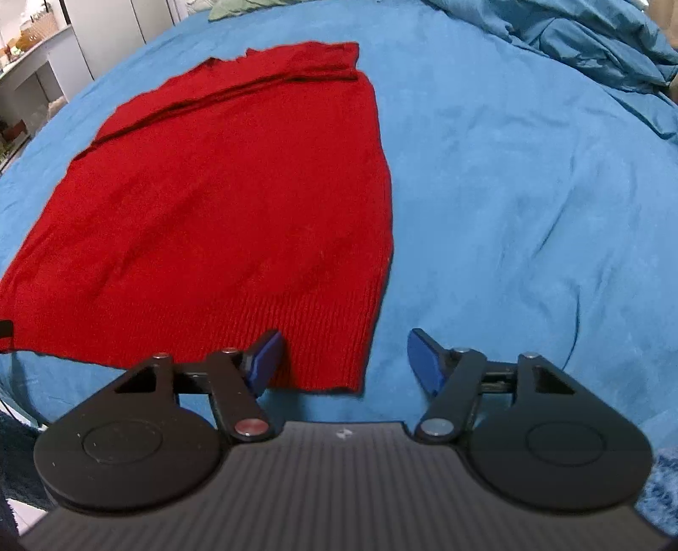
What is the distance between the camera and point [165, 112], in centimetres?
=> 35.0 cm
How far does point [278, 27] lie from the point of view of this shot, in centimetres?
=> 62.5 cm
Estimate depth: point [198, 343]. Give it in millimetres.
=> 157 mm
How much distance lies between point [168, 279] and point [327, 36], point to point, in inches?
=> 22.0 in
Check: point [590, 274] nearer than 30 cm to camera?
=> yep
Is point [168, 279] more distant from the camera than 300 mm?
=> nope
